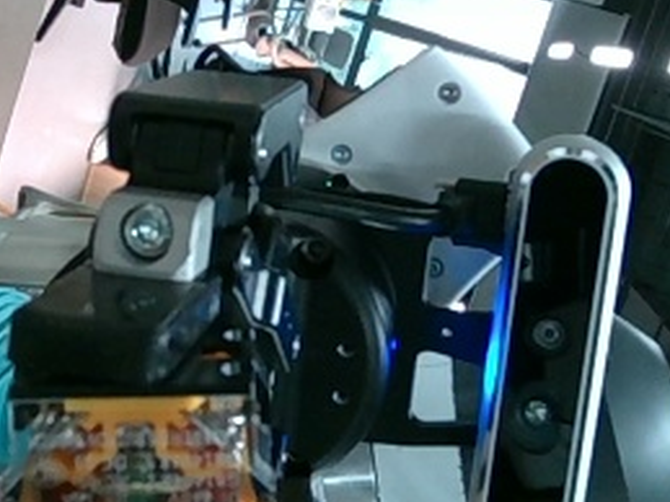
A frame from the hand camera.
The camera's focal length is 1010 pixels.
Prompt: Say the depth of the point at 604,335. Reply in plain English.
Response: Roughly 258 millimetres from the viewpoint.

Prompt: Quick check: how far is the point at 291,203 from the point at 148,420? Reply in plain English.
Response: Somewhere around 79 millimetres.

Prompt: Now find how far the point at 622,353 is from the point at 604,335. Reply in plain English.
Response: About 118 millimetres apart.

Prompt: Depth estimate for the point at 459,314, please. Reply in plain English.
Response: The camera is 267 millimetres from the point at 459,314.

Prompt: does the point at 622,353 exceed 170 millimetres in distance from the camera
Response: yes

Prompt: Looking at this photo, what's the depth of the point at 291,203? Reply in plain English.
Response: Estimated at 212 millimetres.

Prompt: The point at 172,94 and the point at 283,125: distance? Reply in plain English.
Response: Approximately 30 millimetres.

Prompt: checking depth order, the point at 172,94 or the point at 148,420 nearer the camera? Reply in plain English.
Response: The point at 148,420, I think.

